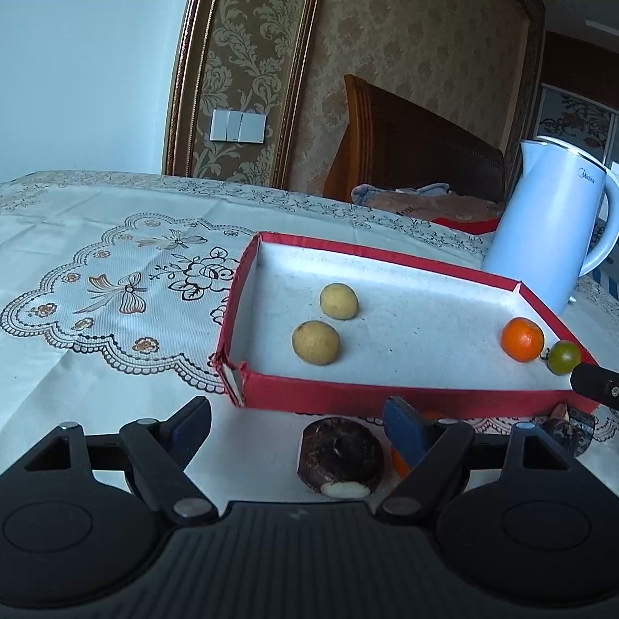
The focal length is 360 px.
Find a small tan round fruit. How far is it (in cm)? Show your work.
Pixel: (315, 340)
Edge pixels: (293, 334), (339, 350)
Span in pixels = √((339 − 293)² + (350 − 334)²) = 49 px
Physical span ≈ 3.1 cm
Distance from the camera = focal length × physical span ÷ span in pixels = 360 × 3.1 ÷ 49 = 22.8 cm
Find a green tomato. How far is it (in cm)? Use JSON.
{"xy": [564, 355], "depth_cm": 26.1}
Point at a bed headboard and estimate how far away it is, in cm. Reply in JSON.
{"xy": [395, 144], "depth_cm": 126.3}
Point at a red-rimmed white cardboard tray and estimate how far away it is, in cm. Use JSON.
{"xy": [421, 340], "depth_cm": 28.3}
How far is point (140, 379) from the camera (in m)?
0.20
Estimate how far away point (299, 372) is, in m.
0.23
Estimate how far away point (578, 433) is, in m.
0.18
